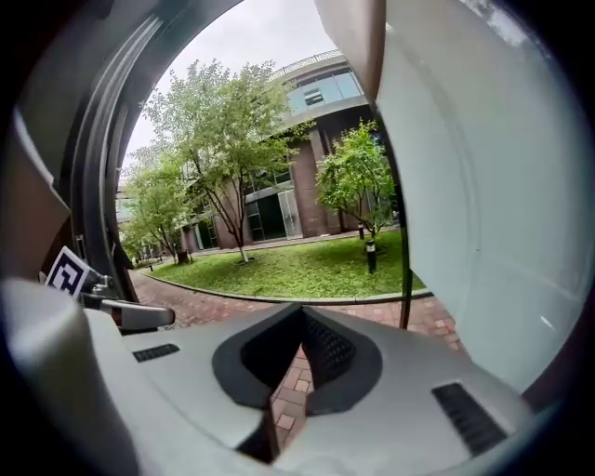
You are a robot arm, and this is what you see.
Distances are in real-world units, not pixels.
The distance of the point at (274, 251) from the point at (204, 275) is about 2.5 meters.
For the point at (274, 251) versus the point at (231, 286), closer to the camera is the point at (231, 286).
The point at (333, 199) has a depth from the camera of 2.8 meters.
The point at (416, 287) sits 1.3 meters from the camera.
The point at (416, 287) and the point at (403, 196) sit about 1.5 meters from each other.
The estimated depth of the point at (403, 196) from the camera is 0.5 meters.
